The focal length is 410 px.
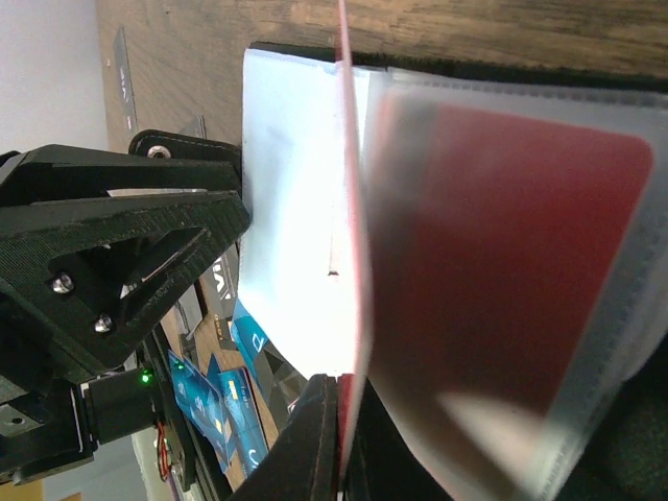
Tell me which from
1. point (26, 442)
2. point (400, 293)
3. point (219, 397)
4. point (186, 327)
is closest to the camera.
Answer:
point (400, 293)

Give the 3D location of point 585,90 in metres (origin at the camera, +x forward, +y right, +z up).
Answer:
(0.063, 0.039, 0.025)

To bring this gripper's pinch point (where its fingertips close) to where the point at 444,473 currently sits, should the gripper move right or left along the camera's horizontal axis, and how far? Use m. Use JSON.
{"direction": "right", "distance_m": 0.024}

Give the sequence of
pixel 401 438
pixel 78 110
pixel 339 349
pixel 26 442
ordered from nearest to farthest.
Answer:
1. pixel 401 438
2. pixel 339 349
3. pixel 26 442
4. pixel 78 110

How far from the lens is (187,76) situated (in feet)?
0.720

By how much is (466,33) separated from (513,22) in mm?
10

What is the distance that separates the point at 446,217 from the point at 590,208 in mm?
24

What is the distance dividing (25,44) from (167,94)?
34.5 cm

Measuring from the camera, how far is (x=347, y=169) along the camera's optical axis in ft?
0.322

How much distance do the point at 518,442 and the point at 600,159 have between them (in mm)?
53

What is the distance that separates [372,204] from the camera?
0.095m

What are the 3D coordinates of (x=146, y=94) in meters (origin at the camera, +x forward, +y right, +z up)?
(0.303, -0.139, 0.117)

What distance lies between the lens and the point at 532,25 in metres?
0.068

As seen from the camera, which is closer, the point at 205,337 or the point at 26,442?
the point at 205,337

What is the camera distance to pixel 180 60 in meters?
0.225

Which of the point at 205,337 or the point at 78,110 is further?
the point at 78,110

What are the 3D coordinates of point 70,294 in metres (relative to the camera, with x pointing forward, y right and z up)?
(0.131, -0.085, -0.014)

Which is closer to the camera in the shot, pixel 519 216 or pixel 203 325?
pixel 519 216

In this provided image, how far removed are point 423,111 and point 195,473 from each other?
396mm

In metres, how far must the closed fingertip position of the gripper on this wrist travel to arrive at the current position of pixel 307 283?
0.040

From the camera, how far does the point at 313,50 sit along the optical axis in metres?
0.121

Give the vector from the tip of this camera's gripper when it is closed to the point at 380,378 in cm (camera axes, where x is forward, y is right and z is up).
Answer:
(0.6, 1.0, 0.3)

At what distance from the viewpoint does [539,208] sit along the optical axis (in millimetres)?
65

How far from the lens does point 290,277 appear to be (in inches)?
5.21

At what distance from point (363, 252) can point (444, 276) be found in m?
0.024

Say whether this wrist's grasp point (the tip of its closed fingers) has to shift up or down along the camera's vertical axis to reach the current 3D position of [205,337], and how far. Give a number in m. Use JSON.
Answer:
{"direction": "down", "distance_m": 0.023}

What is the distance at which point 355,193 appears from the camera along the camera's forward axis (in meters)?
0.097
